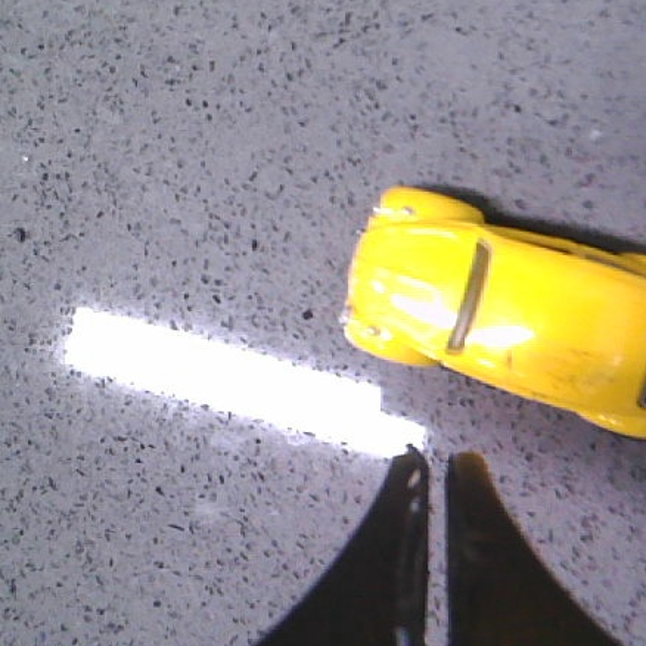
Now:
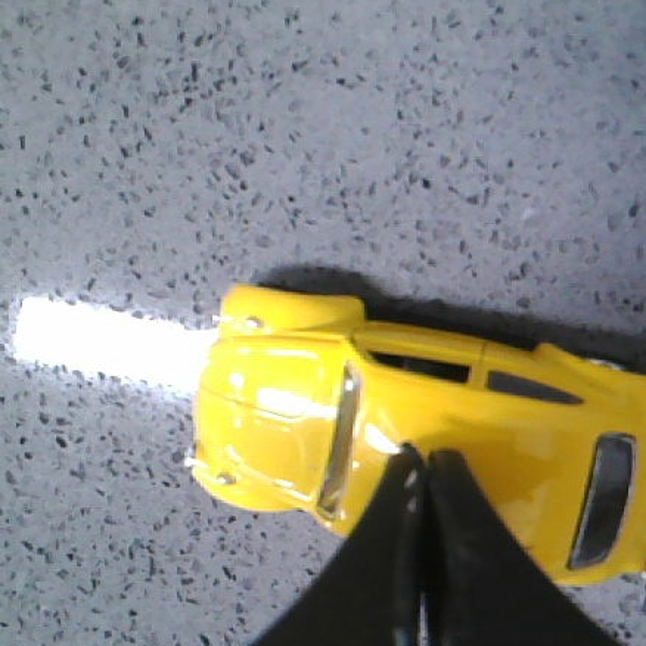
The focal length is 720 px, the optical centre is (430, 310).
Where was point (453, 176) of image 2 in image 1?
[539, 104]
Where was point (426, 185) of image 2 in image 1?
[518, 110]
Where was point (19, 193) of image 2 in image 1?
[206, 104]
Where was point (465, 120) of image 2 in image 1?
[551, 62]
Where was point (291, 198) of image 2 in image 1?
[412, 116]
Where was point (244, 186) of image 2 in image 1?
[377, 106]
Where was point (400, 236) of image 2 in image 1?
[495, 149]
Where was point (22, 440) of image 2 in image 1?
[186, 295]
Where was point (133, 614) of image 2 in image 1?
[259, 439]
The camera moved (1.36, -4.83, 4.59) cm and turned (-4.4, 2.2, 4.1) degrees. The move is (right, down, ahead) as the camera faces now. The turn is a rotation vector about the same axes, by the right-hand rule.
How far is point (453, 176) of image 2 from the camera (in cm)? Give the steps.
Same point in image 1: (539, 104)
Lens distortion: small
With the camera's turn undone = (539, 104) rotated by (4.4, -2.2, -4.1) degrees = (496, 37)
Disparity in y = 37 - 176 = -139 px
Pixels from centre = 37 - 310 = -273 px
Depth = (focal length * move down - pixels from centre * move ahead) / disparity = (720 * (-4.83) - (-273) * 4.59) / (-139) = (-3477.6 - (-1253.07)) / (-139) = -2224.53 / (-139) = 16.0 cm
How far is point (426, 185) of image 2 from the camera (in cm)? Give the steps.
Same point in image 1: (518, 110)
Lens distortion: small
With the camera's turn undone = (518, 110) rotated by (4.4, -2.2, -4.1) degrees = (475, 45)
Disparity in y = 45 - 185 = -140 px
Pixels from centre = 45 - 310 = -265 px
Depth = (focal length * move down - pixels from centre * move ahead) / disparity = (720 * (-4.83) - (-265) * 4.59) / (-140) = (-3477.6 - (-1216.35)) / (-140) = -2261.25 / (-140) = 16.2 cm
